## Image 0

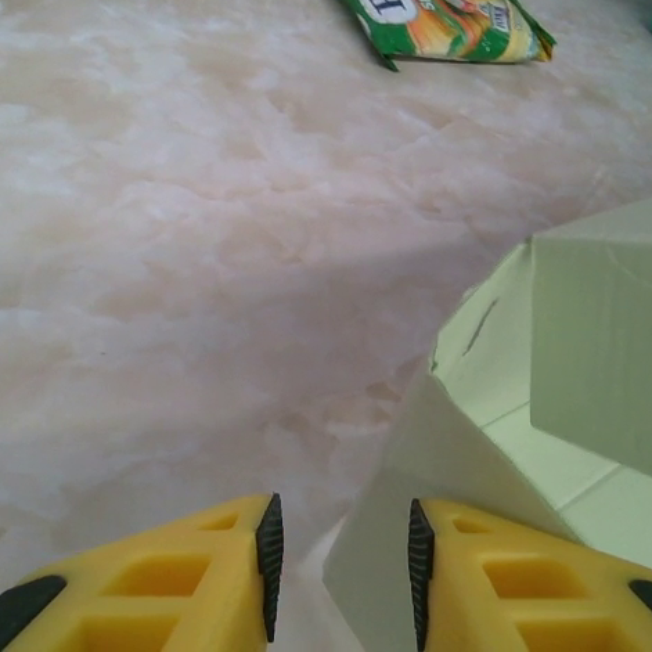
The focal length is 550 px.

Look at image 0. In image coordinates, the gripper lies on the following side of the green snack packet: left.
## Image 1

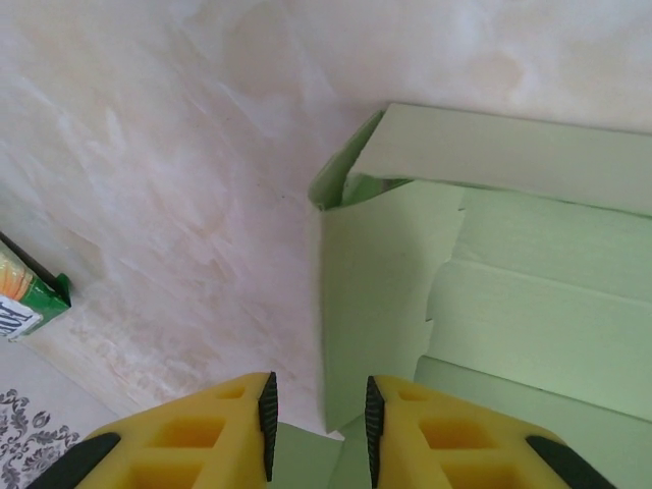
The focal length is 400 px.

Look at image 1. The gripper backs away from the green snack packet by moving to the right.
